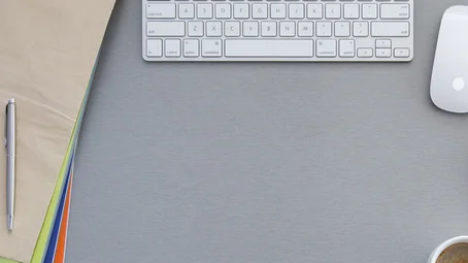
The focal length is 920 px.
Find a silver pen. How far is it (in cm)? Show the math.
Location: (10, 162)
Opposite edges: (10, 99), (10, 230)
Size in pixels = 230 - 99 = 131 px
True size ≈ 13.7 cm
Distance = focal length · true size / size in pixels = 920 · 13.7 / 131 = 96.2 cm
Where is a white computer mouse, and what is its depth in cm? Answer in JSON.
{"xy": [462, 59], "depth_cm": 99.1}
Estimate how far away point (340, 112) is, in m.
1.000
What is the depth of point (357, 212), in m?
0.996
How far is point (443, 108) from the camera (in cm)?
99.6
